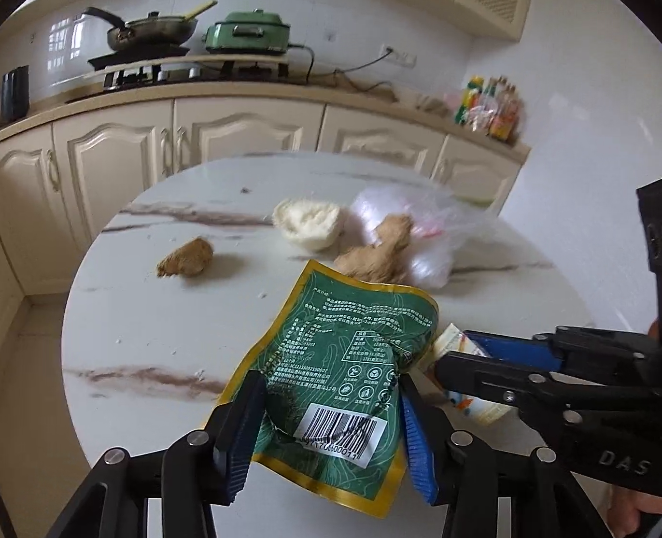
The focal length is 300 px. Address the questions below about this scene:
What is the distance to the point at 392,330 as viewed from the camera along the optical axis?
0.145 metres

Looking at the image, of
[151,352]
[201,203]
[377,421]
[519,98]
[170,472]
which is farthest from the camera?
[519,98]

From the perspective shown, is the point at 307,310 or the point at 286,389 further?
the point at 307,310

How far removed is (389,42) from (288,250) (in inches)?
52.75

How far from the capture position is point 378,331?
144 millimetres

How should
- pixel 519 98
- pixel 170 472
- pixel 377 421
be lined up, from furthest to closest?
1. pixel 519 98
2. pixel 377 421
3. pixel 170 472

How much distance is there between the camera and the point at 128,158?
678 millimetres

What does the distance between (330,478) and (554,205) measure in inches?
44.12

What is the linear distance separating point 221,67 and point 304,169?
2.457 ft

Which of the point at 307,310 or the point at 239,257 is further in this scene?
the point at 239,257

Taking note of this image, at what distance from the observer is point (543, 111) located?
2.722ft

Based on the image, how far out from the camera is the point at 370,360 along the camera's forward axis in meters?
0.127

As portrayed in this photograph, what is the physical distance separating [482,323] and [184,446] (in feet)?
0.765

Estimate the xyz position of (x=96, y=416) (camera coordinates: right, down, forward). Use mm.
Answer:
(-120, 71, 108)

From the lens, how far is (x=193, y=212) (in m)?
0.273

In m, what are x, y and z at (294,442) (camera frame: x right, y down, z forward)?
(-0.015, 0.068, 0.107)

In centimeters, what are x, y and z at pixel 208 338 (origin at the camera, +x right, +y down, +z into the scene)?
(-7.1, 3.9, 16.5)

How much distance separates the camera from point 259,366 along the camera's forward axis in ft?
0.439

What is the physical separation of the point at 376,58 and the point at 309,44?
29.8 cm

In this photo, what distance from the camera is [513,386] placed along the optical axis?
0.090 m

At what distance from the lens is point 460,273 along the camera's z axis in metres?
0.286

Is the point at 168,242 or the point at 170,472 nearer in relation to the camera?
the point at 170,472
